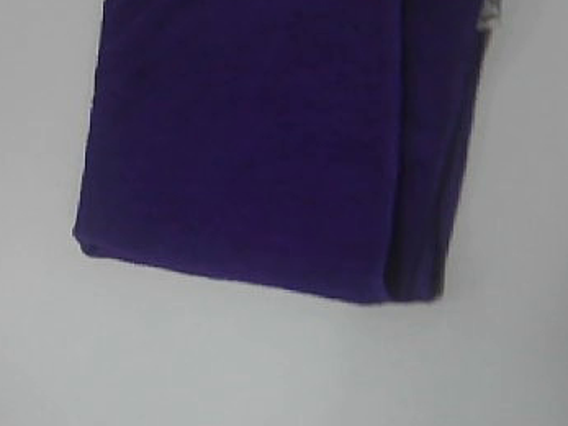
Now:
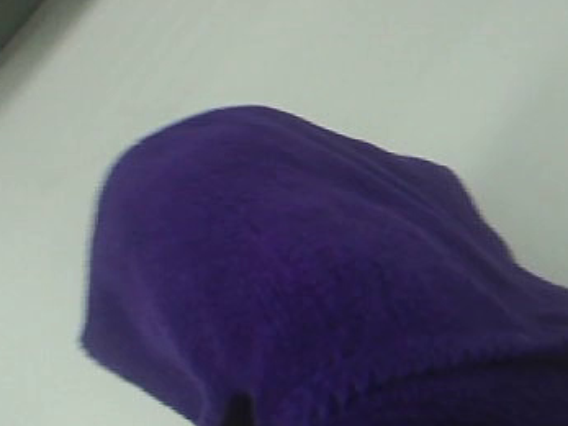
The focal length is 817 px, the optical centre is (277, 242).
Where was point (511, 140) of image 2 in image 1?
out of view
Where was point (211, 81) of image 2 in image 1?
out of view
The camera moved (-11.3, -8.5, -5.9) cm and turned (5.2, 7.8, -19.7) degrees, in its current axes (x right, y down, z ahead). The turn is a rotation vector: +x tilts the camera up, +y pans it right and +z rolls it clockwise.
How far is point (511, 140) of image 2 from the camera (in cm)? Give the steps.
In image 1: out of view, so can't triangulate
Depth by eye ≈ 41.3 cm
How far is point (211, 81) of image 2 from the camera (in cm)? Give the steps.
In image 1: out of view, so can't triangulate
Depth by eye ≈ 46.2 cm
